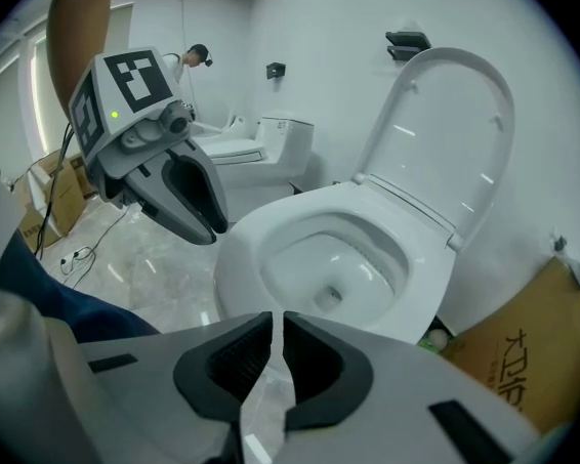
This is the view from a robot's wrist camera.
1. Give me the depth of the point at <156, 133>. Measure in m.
Relative to the camera, the point at <156, 133> sits at a depth of 0.083 m.
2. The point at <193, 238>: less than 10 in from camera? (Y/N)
Y
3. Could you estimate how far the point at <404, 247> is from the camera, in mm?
The point at <404, 247> is at a depth of 296 mm.
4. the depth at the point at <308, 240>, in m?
The point at <308, 240> appears at a camera distance of 0.415 m.
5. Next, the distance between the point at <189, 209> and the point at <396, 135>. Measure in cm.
A straight line from the point at <189, 209> to the point at <396, 135> would be 55.3 cm long.
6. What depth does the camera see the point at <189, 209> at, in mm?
Looking through the camera, the point at <189, 209> is about 115 mm away.
